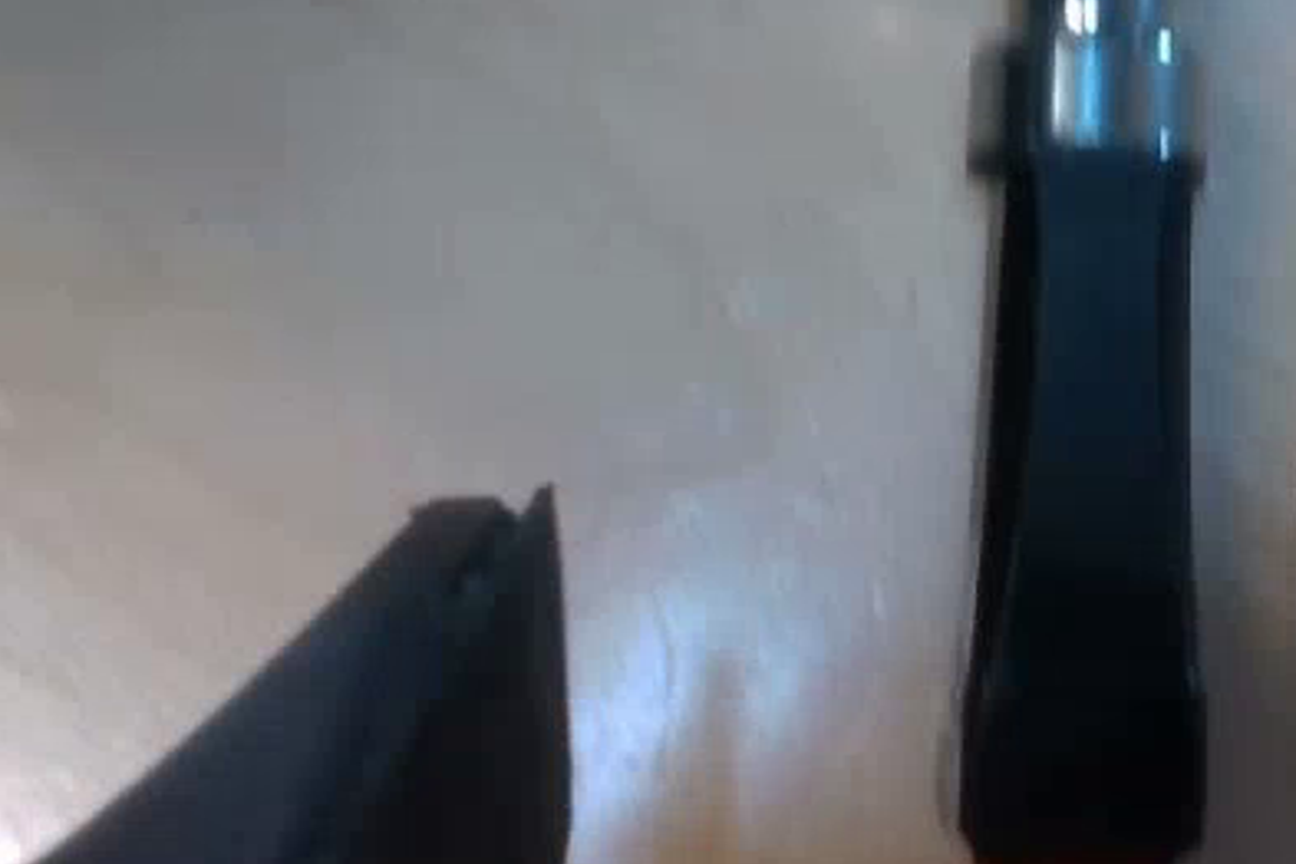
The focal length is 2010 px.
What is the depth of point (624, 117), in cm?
24.7
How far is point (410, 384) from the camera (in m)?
0.24
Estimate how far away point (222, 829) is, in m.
0.08
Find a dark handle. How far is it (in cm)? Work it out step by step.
Position in the image: (1080, 720)
Opposite edges: (984, 507), (1188, 507)
Size in pixels = 1188 − 984 = 204 px
True size ≈ 2.1 cm
Distance from the camera = focal length × true size / size in pixels = 2010 × 2.1 / 204 = 20.7 cm
